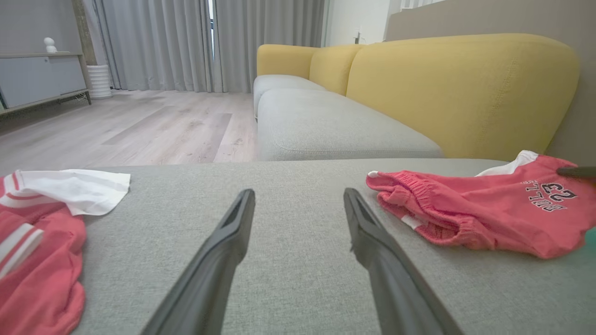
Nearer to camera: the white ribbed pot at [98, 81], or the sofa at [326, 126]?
the sofa
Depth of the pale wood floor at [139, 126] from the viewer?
~174.5 cm
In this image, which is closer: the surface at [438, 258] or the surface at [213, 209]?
the surface at [438, 258]
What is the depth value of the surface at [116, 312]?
~16.1 cm
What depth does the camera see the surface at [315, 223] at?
~25.8 cm
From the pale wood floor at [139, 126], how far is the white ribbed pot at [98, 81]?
~136.5 cm
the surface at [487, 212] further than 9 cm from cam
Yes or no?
yes
